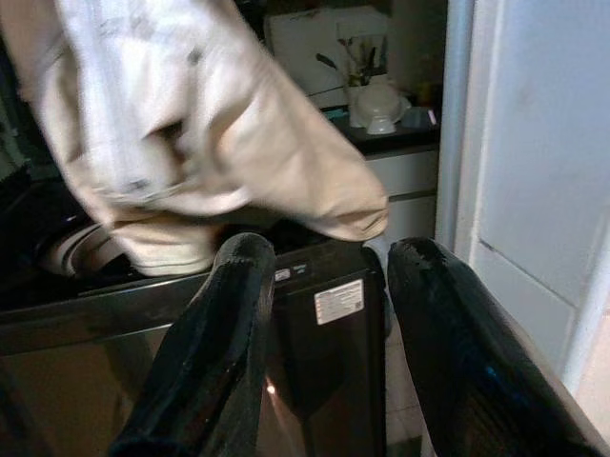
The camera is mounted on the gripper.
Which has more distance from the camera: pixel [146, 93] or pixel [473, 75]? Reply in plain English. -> Between pixel [473, 75] and pixel [146, 93], the greater distance from the camera belongs to pixel [473, 75].
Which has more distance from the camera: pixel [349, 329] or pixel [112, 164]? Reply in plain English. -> Between pixel [112, 164] and pixel [349, 329], the greater distance from the camera belongs to pixel [349, 329].
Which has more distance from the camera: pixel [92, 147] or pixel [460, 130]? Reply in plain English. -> Between pixel [460, 130] and pixel [92, 147], the greater distance from the camera belongs to pixel [460, 130].
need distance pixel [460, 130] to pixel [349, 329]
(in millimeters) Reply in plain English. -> The real-world distance between pixel [460, 130] and pixel [349, 329] is approximately 278 millimeters.
